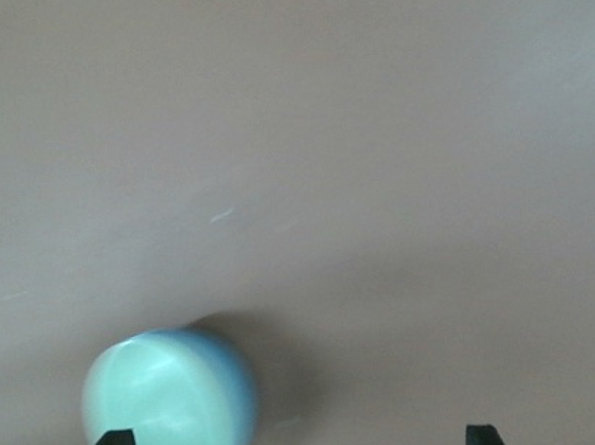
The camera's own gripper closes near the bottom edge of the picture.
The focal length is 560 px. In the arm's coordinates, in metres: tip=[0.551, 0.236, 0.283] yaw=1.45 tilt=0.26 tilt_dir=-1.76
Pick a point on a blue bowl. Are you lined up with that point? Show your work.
Blue bowl: pixel (238, 393)
Where the gripper would land: (415, 275)
Gap right in the picture ≈ -0.135 m
Gap up in the picture ≈ -0.093 m
Picture right, in the arm's axes = (cos(yaw), sin(yaw)) = (cos(1.45), sin(1.45)) = (0.121, 0.993)
Picture up, in the arm's axes = (-sin(yaw), cos(yaw)) = (-0.993, 0.121)
Move = gap right × picture right + gap up × picture up = -0.135 × (0.121, 0.993) + (-0.093) × (-0.993, 0.121) = (0.076, -0.145) m
New position = tip + move = (0.551, 0.236) + (0.076, -0.145) = (0.627, 0.091) m
Length of the move = √(0.076² + (-0.145)²) = 0.164 m
Lined up (within 0.02 m)? 0.164 ≥ 0.02, so no
